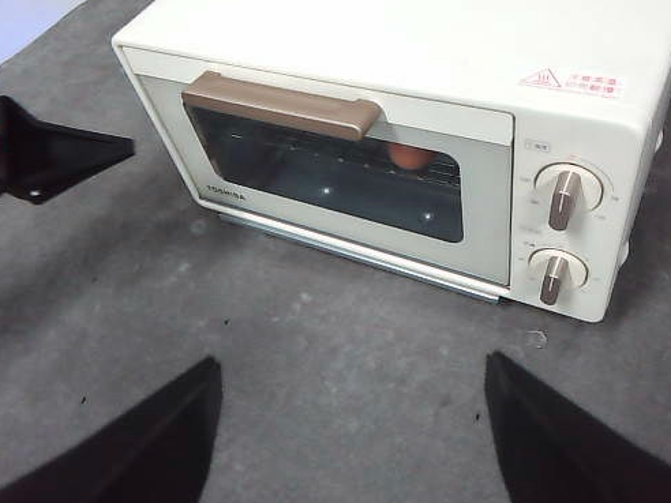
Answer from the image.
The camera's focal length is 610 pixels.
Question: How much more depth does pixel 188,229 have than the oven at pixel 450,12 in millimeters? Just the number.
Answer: 215

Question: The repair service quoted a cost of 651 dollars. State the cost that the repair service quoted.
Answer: The repair service quoted 651 dollars.

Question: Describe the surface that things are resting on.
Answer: A dark grey, mottled surface

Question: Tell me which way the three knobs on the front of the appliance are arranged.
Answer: There are only two knobs, and they are arranged one above the other.

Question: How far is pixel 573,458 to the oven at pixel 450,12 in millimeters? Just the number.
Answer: 348

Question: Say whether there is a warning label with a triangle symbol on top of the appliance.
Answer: Yes, a red triangle warning label is on the top.

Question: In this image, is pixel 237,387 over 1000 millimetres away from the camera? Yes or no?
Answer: No.

